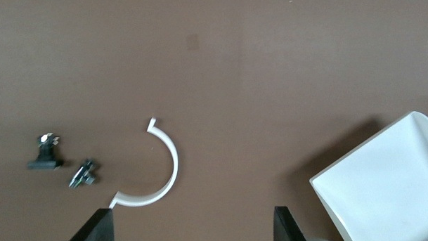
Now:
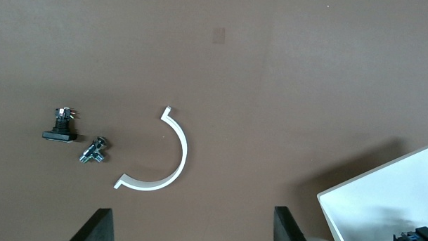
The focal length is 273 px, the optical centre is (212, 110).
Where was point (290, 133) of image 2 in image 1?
[274, 126]
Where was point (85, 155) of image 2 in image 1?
[74, 180]
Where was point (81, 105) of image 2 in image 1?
[64, 129]
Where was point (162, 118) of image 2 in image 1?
[148, 130]
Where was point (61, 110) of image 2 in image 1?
[44, 137]
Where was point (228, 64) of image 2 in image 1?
[205, 68]
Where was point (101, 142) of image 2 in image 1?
[90, 164]
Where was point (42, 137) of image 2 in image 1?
[26, 168]
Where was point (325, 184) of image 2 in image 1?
[314, 169]
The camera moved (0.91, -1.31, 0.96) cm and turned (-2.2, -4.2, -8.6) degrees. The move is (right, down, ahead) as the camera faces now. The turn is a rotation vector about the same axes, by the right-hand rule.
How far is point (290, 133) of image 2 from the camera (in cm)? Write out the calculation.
Same point in image 1: (274, 126)
Lens distortion: small
With the camera's turn undone = (274, 126) rotated by (2.2, 4.2, 8.6) degrees = (293, 126)
Disparity in y = 126 - 133 = -7 px, too small to triangulate
Depth ~ 55.1 cm
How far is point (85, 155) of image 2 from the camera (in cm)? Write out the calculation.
Same point in image 1: (74, 180)
Lens distortion: small
With the camera's turn undone = (74, 180) rotated by (2.2, 4.2, 8.6) degrees = (91, 148)
Disparity in y = 148 - 155 = -7 px, too small to triangulate
Depth ~ 53.0 cm
